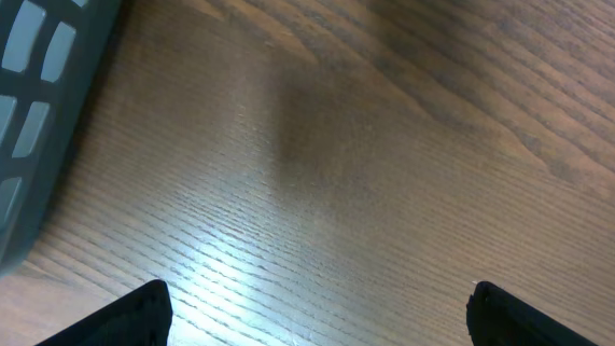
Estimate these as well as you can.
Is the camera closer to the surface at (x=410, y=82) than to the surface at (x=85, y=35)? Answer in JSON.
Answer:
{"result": false}
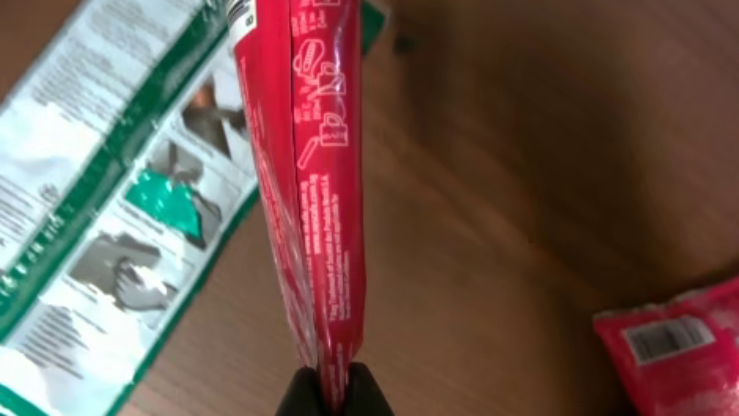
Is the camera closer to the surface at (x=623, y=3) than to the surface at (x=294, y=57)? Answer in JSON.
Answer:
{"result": false}
